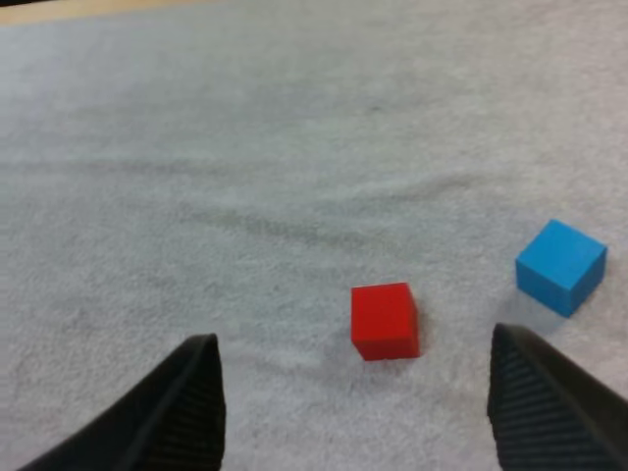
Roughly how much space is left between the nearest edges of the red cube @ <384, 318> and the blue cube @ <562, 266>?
0.069 m
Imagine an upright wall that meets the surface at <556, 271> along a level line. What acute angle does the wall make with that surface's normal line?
4°
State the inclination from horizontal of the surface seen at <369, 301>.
4°
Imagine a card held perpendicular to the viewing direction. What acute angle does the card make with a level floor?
37°
